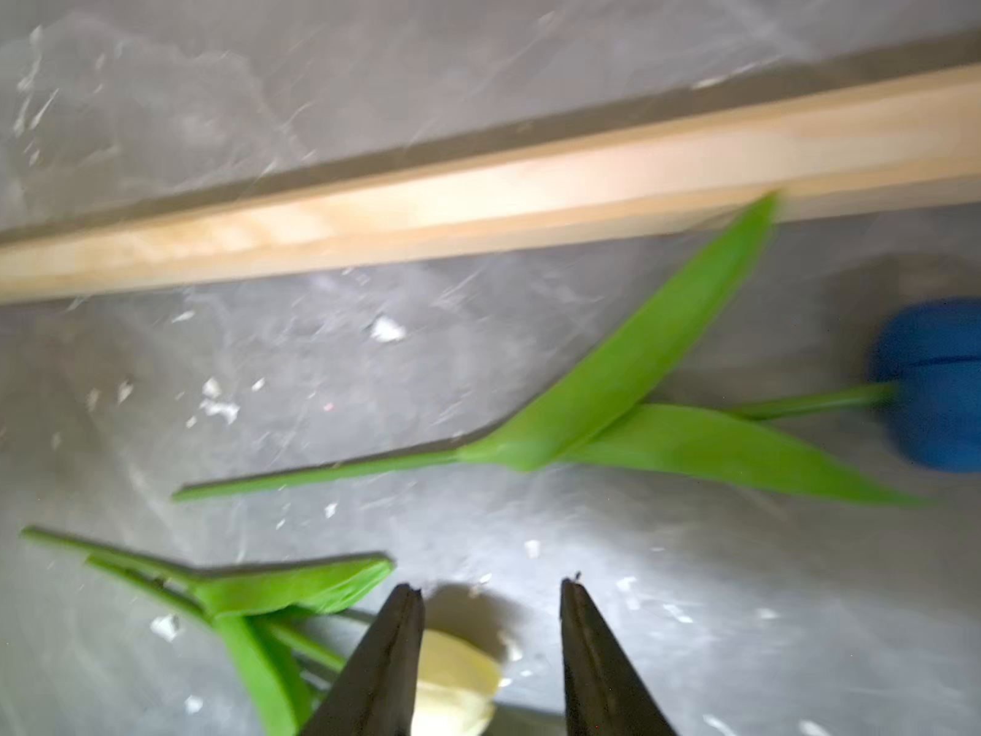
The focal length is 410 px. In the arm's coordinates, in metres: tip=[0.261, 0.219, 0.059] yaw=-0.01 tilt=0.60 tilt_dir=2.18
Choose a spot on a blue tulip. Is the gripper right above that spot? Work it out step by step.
Blue tulip: at (967, 354)
Where the gripper would land: (539, 527)
Error right in the image ≈ 0.102 m
Error up in the image ≈ 0.055 m
Image right, in the arm's axes = (cos(yaw), sin(yaw)) = (cos(-0.01), sin(-0.01)) = (1.000, -0.010)
Image up, in the arm's axes = (-sin(yaw), cos(yaw)) = (0.010, 1.000)
Move = error right × image right + error up × image up = 0.102 × (1.000, -0.010) + 0.055 × (0.010, 1.000) = (0.103, 0.054) m
New position = tip + move = (0.261, 0.219) + (0.103, 0.054) = (0.364, 0.273) m
Length of the move = √(0.103² + 0.054²) = 0.116 m
Lined up (within 0.02 m)? 0.116 ≥ 0.02, so no
